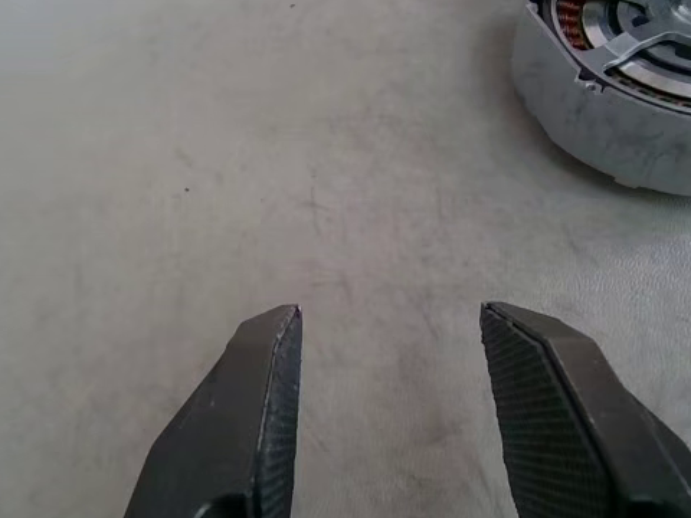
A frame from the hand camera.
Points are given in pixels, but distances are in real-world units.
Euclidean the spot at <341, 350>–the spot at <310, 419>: 0.7 inches.
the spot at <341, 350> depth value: 4.8 inches.
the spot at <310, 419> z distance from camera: 4.4 inches.
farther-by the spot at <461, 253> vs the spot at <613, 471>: 3.0 inches.
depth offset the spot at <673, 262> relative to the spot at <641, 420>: 2.6 inches.
